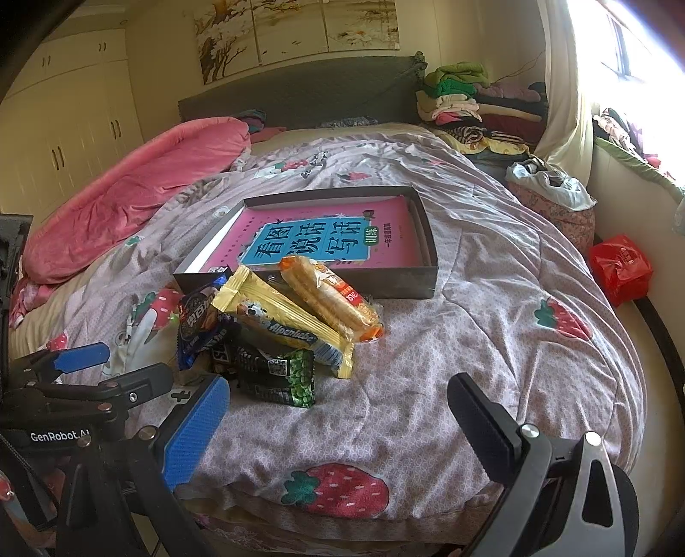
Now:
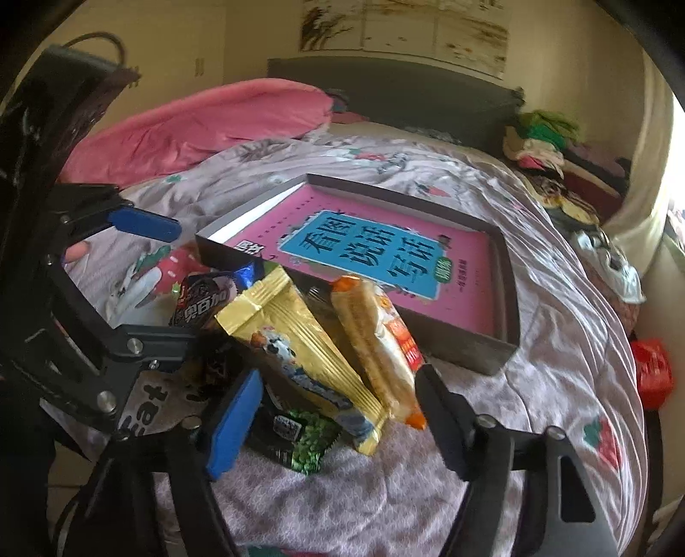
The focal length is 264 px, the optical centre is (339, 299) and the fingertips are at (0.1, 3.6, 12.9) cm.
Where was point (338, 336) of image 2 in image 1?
[295, 299]
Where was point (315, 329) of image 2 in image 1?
[275, 293]
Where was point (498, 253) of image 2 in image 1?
[415, 207]
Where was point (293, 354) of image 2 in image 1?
[265, 311]
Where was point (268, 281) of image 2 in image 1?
[237, 274]
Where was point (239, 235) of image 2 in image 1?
[206, 264]
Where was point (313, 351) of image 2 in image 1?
[277, 306]
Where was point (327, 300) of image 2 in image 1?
[282, 281]
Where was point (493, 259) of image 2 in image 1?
[413, 213]
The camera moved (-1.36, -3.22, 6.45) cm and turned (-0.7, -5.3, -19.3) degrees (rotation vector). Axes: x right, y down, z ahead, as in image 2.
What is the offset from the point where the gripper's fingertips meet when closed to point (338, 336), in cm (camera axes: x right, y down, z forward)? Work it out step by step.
Match in image 1: (295, 299)
Lens distortion: small
Corrected for the turn = (295, 299) rotated by (0.7, 5.3, 19.3) degrees = (322, 286)
Shift in y = 286 - 336 = -50 px
Pixels from centre = 286 - 299 = -13 px
Depth = (focal length * move down - pixels from centre * move ahead) / shift = (264 * (-3.22) - (-13) * 6.45) / (-50) = (-850.08 - (-83.85)) / (-50) = -766.23 / (-50) = 15.3 cm
Right of the camera = (x - centre x) * depth / focal length = (338 - 339) * 15.3 / 264 = -0.1 cm
Down from the camera = (y - centre y) * depth / focal length = (336 - 299) * 15.3 / 264 = 2.1 cm
From the fingertips = (right, down, depth) - fingertips = (-0.1, 2.1, 15.3) - (0.1, 3.6, 12.9) = (-0.2, -1.5, 2.4) cm
If I closed now, would that point be between the fingertips? no
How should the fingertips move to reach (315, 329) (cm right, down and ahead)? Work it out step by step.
Match in image 1: (275, 293)
Lens distortion: small
Corrected for the turn = (275, 293) rotated by (0.7, 5.3, 19.3) degrees = (306, 274)
Shift in y = 274 - 329 = -55 px
Pixels from centre = 274 - 299 = -25 px
Depth = (focal length * move down - pixels from centre * move ahead) / shift = (264 * (-3.22) - (-25) * 6.45) / (-55) = (-850.08 - (-161.25)) / (-55) = -688.83 / (-55) = 12.5 cm
Right of the camera = (x - centre x) * depth / focal length = (315 - 339) * 12.5 / 264 = -1.1 cm
Down from the camera = (y - centre y) * depth / focal length = (329 - 299) * 12.5 / 264 = 1.4 cm
From the fingertips = (right, down, depth) - fingertips = (-1.1, 1.4, 12.5) - (0.1, 3.6, 12.9) = (-1.2, -2.2, -0.4) cm
If I closed now, would that point be between the fingertips? no
